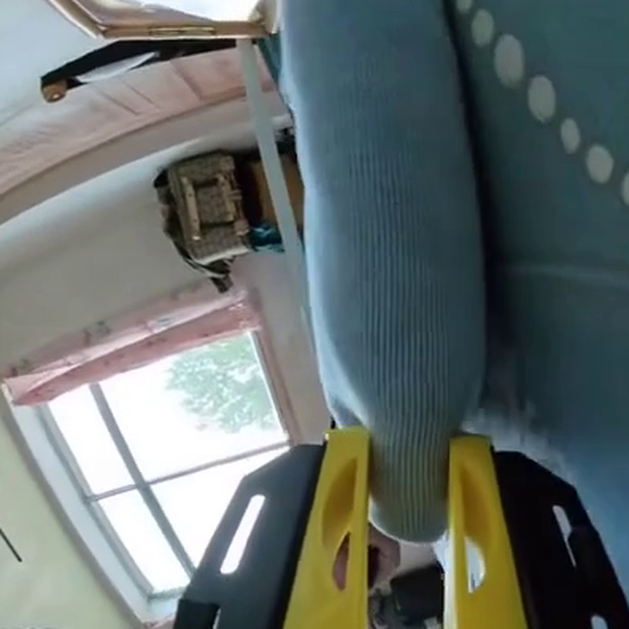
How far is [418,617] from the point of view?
11.546 ft

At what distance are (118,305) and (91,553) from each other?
242.2cm

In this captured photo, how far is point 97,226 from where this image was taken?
3.233 metres

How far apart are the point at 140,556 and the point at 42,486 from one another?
127.7 cm

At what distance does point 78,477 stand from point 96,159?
3.149 m

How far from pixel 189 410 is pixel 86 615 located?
2.335 metres

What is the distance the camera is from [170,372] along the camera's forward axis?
12.226ft

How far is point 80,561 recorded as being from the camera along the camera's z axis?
379.4 centimetres

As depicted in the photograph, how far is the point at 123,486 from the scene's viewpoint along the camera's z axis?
157.92 inches

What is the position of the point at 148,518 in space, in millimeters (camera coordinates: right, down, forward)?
(-1743, 1905, 4077)

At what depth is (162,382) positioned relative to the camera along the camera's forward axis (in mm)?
3749

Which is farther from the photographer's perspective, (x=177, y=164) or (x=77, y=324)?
(x=77, y=324)

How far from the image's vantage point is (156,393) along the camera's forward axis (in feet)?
12.412

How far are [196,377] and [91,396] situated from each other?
3.392 feet

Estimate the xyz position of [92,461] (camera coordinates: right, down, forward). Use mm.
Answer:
(-2184, 1258, 3969)

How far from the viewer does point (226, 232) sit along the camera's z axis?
8.266 feet

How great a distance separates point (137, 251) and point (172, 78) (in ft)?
6.121

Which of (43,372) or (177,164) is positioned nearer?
(177,164)

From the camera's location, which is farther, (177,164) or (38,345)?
(38,345)

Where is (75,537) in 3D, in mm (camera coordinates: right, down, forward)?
(-2474, 1983, 3809)

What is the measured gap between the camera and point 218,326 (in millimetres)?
3473
